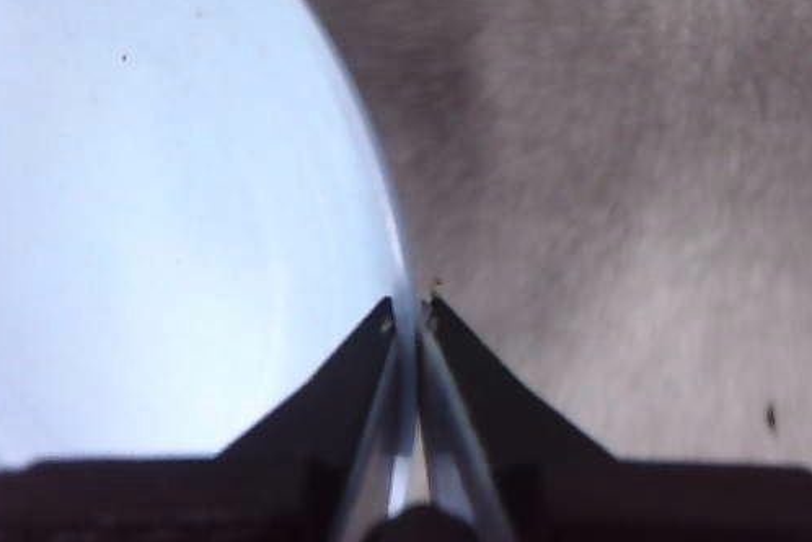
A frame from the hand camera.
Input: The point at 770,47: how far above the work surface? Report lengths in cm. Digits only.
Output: 0.0
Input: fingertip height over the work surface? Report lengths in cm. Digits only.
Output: 8.0
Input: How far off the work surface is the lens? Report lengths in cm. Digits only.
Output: 19.0
